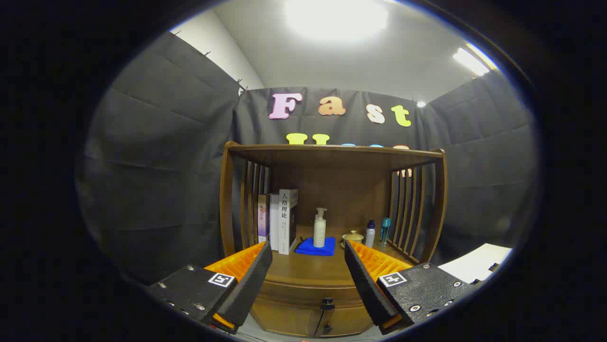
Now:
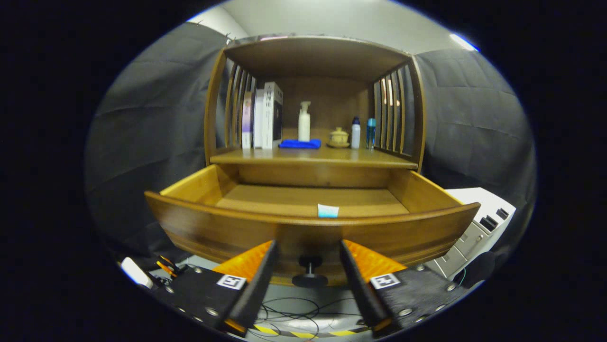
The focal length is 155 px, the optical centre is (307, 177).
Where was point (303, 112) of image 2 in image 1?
[319, 218]
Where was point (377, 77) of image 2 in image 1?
[397, 167]
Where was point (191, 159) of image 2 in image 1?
[204, 230]
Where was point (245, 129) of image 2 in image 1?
[261, 233]
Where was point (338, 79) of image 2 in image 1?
[356, 170]
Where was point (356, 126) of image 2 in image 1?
[371, 230]
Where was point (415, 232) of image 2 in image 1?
out of view
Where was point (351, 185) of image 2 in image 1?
hidden
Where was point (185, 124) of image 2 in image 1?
[197, 194]
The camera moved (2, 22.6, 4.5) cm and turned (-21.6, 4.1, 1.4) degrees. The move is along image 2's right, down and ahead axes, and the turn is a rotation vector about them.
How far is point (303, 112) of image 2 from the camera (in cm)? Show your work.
Match in image 1: (319, 218)
Lens distortion: too large to triangulate
Depth by eye ~ 52.9 cm
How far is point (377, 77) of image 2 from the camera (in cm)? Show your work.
Match in image 1: (397, 167)
Lens distortion: too large to triangulate
Depth by eye ~ 46.1 cm
